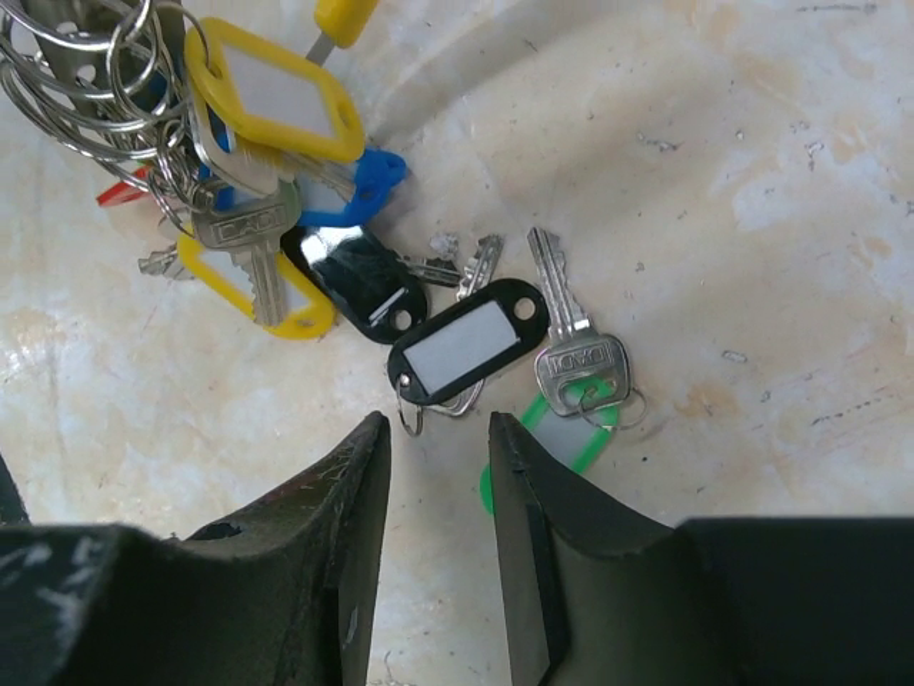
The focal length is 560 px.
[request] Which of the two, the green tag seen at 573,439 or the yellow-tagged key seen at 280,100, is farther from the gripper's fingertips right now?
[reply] the yellow-tagged key
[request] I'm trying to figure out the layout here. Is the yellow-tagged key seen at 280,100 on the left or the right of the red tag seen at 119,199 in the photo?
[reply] right
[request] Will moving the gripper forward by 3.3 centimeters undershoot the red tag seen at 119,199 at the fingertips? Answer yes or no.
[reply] yes
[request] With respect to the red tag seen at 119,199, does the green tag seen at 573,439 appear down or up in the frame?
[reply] down
